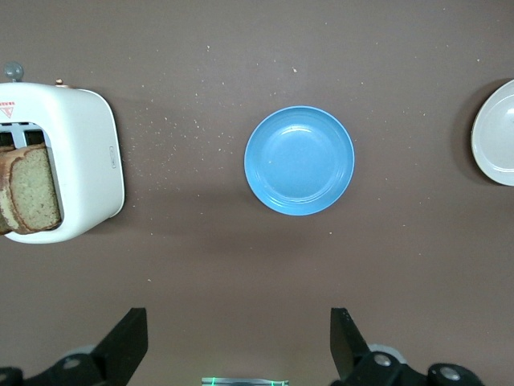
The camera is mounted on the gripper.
I need the width of the blue plate at (299, 159). Answer in a sentence. The true width of the blue plate at (299, 159) is 0.198 m.
Identify the one closer to the camera: the blue plate at (299, 159) or the white toaster at (84, 161). Answer in a sentence. Of the blue plate at (299, 159) and the white toaster at (84, 161), the one in front from the camera's view is the white toaster.
